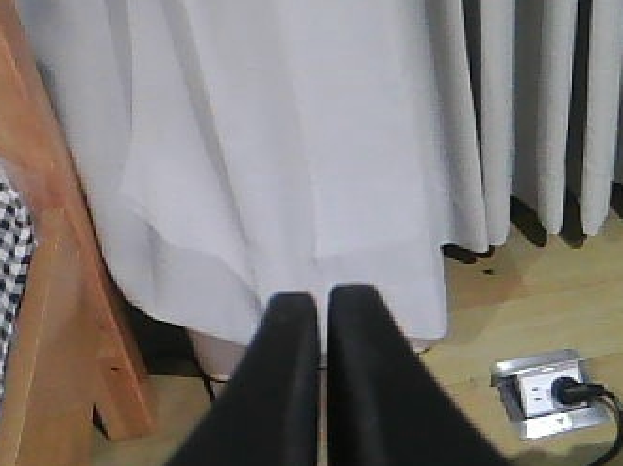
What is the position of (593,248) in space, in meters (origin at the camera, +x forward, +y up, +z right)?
(1.460, -0.022, 0.436)

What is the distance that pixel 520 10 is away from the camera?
1.226 meters

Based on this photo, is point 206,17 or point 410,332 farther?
point 410,332

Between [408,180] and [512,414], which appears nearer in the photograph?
[408,180]

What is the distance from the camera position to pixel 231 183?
1069 millimetres

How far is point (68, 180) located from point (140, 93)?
12.5cm

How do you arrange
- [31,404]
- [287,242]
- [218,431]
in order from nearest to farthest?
[218,431]
[31,404]
[287,242]

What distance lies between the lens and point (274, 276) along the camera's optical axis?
114.9 centimetres

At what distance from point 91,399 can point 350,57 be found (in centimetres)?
46.6

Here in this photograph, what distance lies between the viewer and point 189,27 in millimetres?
958

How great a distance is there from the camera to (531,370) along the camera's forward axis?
4.163 ft

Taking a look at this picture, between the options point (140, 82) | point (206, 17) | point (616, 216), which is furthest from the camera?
point (616, 216)

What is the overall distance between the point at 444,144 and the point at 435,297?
21.3 cm

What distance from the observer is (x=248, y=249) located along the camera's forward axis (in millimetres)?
1128

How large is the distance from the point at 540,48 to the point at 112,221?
0.611 meters

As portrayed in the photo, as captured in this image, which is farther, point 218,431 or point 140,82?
point 140,82

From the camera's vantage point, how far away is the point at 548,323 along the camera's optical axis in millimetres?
1362

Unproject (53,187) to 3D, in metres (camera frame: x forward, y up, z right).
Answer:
(1.020, 0.049, -0.279)

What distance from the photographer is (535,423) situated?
1237mm

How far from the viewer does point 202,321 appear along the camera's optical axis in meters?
1.156

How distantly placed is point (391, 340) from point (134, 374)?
116.1cm

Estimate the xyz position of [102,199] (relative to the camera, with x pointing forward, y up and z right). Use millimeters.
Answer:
(1092, 40, -242)

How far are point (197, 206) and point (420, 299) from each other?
334mm
